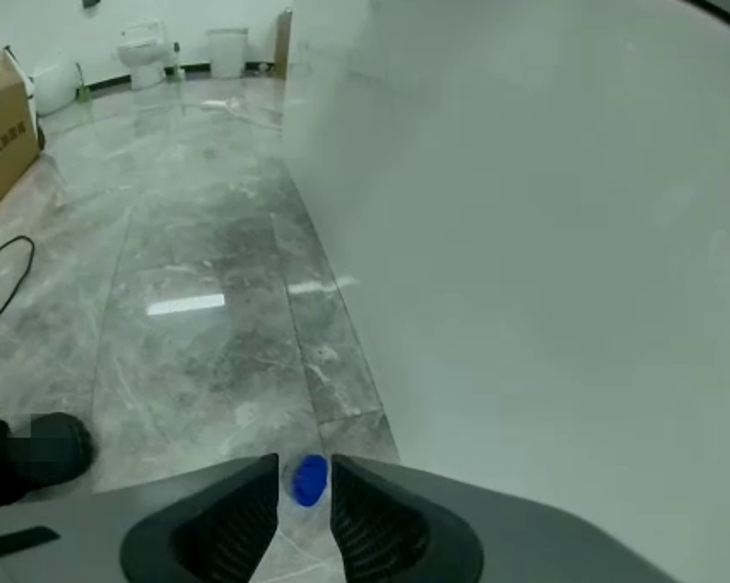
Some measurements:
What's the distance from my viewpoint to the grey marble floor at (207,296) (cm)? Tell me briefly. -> I'd estimate 47.7 centimetres.
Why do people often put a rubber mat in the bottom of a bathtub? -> It helps keep them from slipping when the tub is wet.
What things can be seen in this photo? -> A gripper with two dark fingers, a small blue object, a cardboard box, a dark shoe, a cable, a toilet and a large white surface are in view.
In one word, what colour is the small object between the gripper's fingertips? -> Blue
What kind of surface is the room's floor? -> Shiny marble-look tiles
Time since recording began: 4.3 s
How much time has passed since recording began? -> 4.3 seconds have passed since recording began.
